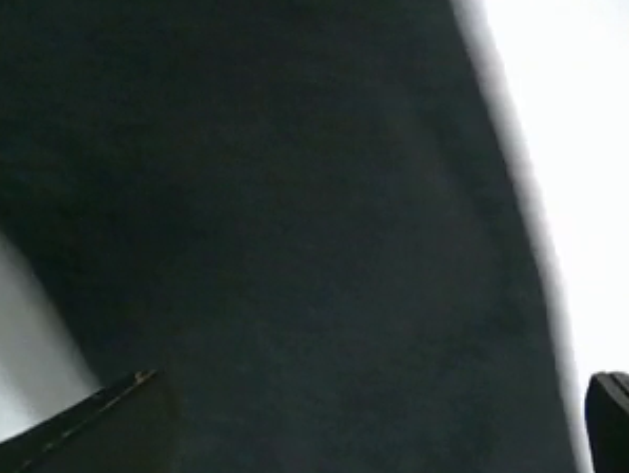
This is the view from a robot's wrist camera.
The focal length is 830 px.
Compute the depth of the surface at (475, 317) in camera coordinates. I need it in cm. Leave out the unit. 29.5
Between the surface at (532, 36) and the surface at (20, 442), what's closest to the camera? surface at (20, 442)
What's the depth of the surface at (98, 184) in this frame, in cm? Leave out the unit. 22.4
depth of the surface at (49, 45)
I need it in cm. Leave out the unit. 21.8
